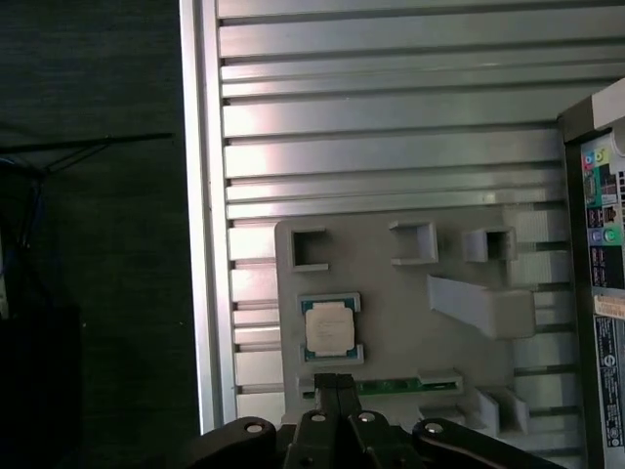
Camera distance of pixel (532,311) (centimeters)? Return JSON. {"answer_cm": 22.7}
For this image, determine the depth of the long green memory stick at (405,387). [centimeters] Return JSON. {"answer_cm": 34.5}
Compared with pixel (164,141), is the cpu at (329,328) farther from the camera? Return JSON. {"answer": false}
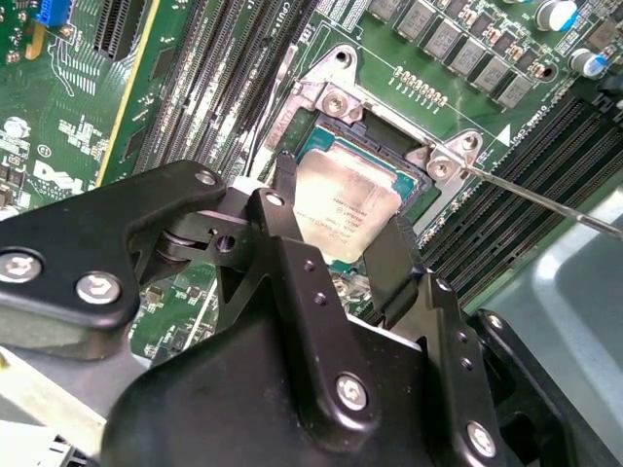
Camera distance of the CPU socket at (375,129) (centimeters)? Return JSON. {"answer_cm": 14.0}
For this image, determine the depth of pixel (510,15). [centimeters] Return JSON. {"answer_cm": 11.9}
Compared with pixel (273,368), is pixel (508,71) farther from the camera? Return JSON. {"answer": true}
